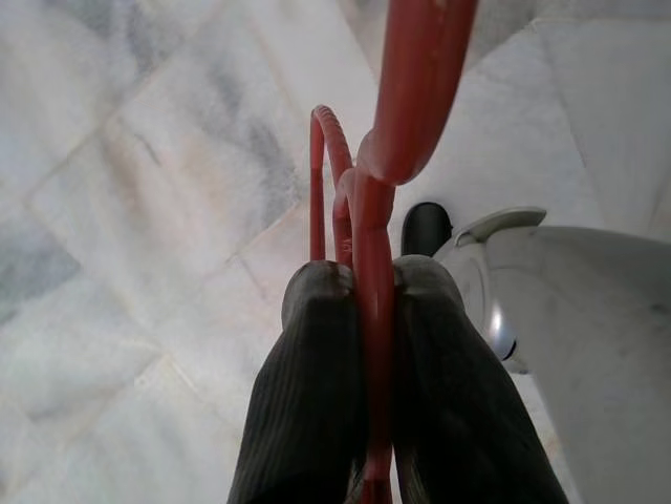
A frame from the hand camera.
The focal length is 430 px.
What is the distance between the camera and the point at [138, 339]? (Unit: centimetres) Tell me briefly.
In camera coordinates, the point at [138, 339] has a depth of 69.0 cm.
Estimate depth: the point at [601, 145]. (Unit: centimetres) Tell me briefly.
Looking through the camera, the point at [601, 145] is about 60.5 cm away.
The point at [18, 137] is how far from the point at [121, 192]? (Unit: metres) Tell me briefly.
Measured in 3D, the distance from the point at [121, 192] to the point at [18, 137] is 0.181 m.
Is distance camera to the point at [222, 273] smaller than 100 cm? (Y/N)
Y
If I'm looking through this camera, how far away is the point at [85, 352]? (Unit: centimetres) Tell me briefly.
Along the camera's viewing axis, the point at [85, 352] is 69.8 cm out.
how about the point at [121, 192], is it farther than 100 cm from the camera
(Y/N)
N
